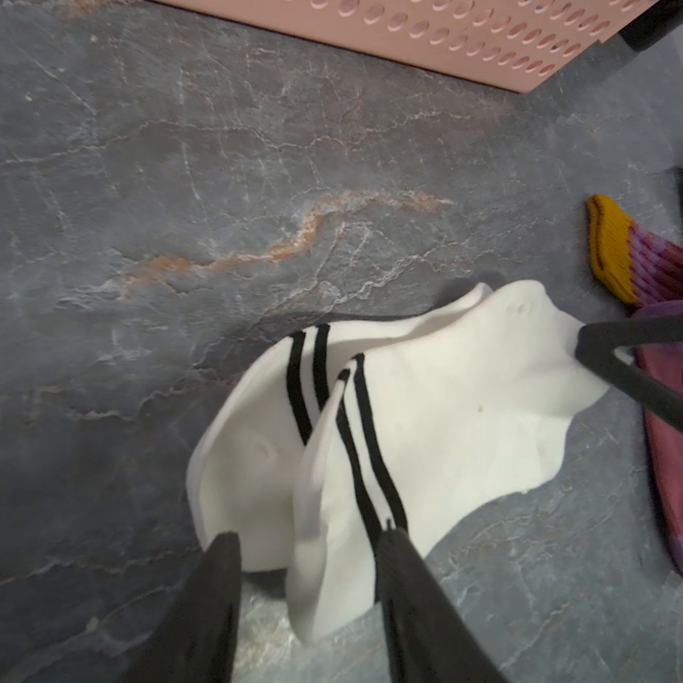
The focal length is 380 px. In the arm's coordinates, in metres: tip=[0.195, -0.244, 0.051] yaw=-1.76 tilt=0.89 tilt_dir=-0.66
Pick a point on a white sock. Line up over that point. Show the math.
White sock: at (451, 408)
Going straight down, the gripper lands at: (302, 553)
Offset right in the image ~ 0.090 m
Offset up in the image ~ 0.042 m
Image right, in the arm's axes = (cos(yaw), sin(yaw)) = (cos(-1.76), sin(-1.76)) = (-0.188, -0.982)
Image up, in the arm's axes = (-sin(yaw), cos(yaw)) = (0.982, -0.188)
Move = offset right * image right + offset up * image up = 0.090 * (-0.188, -0.982) + 0.042 * (0.982, -0.188) = (0.024, -0.096) m
New position = tip + move = (0.195, -0.244) + (0.024, -0.096) = (0.219, -0.340) m
Length of the move = sqrt(0.024**2 + (-0.096)**2) = 0.099 m
Lined up to begin with (within 0.02 m)? 0.099 >= 0.02, so no
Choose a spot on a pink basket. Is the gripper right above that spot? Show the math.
Pink basket: at (504, 44)
Going straight down, the gripper lands at: (302, 553)
Offset right in the image ~ 0.128 m
Offset up in the image ~ 0.231 m
Image right, in the arm's axes = (cos(yaw), sin(yaw)) = (cos(-1.76), sin(-1.76)) = (-0.188, -0.982)
Image up, in the arm's axes = (-sin(yaw), cos(yaw)) = (0.982, -0.188)
Move = offset right * image right + offset up * image up = 0.128 * (-0.188, -0.982) + 0.231 * (0.982, -0.188) = (0.203, -0.169) m
New position = tip + move = (0.195, -0.244) + (0.203, -0.169) = (0.398, -0.413) m
Length of the move = sqrt(0.203**2 + (-0.169)**2) = 0.264 m
Lined up (within 0.02 m)? 0.264 >= 0.02, so no
